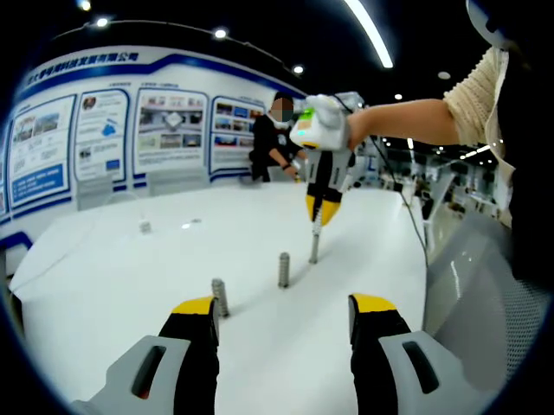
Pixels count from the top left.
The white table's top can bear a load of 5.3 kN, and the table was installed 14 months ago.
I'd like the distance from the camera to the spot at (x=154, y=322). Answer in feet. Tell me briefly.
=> About 0.5 ft.
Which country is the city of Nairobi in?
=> Nairobi is in Kenya.
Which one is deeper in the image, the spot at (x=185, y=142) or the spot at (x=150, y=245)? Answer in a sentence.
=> The spot at (x=185, y=142) is further.
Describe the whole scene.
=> Two yellow-tipped gripper fingers reach in from the bottom of the view over a white table where small, ribbed metal cylinders stand upright. An arm in a cream knit sleeve comes in from the right, holding another gripper device, and a person in dark clothes is behind the table. The background has a curved white wall with blue-edged display panels, and lights on a dark ceiling.
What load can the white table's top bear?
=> 5.3 kN
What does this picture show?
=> A wide-angle view over a white table with small ribbed metal cylinders standing on it, as a person's arm holds a yellow-tipped gripper device over the table.
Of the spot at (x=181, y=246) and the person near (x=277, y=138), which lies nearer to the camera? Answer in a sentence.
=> Pretty sure it's the spot at (x=181, y=246).
